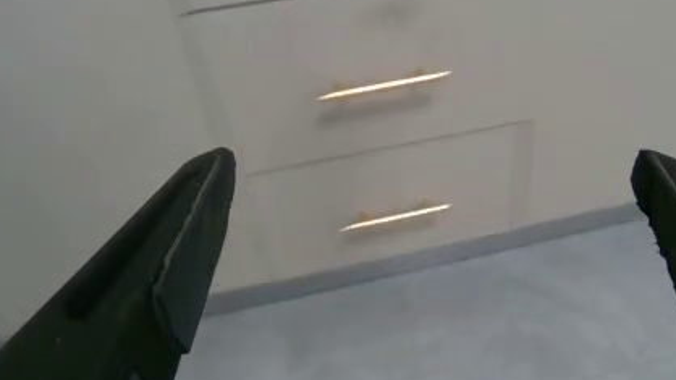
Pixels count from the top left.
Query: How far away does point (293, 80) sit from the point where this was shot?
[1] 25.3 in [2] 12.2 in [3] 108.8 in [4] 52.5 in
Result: [1]
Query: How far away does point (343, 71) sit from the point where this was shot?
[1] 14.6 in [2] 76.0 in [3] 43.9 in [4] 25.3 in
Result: [4]
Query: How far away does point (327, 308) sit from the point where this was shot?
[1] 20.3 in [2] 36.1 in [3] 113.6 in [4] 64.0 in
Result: [2]
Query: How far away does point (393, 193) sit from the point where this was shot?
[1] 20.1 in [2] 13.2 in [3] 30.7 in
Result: [3]
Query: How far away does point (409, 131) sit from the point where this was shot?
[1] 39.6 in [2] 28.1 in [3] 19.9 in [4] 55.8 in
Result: [2]
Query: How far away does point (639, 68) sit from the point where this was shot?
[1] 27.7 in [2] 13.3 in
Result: [1]
